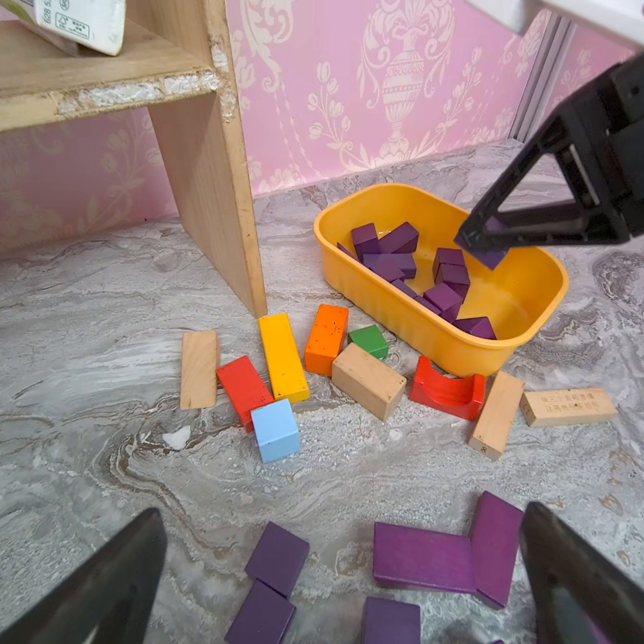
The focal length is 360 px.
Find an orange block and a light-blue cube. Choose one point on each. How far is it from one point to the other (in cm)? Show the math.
Orange block: pixel (324, 345), depth ≈ 32.4 cm
Light-blue cube: pixel (275, 423), depth ≈ 27.1 cm
Difference in the image plane ≈ 6.2 cm
Depth difference = 32.4 - 27.1 = 5.3 cm
Total distance = √(difference in the image plane² + depth difference²) = √(6.2² + 5.3²) = 8.2 cm
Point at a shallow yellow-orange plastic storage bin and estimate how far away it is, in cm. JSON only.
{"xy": [514, 293], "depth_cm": 40.7}
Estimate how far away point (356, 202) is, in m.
0.434
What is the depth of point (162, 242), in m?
0.461
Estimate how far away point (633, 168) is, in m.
0.140
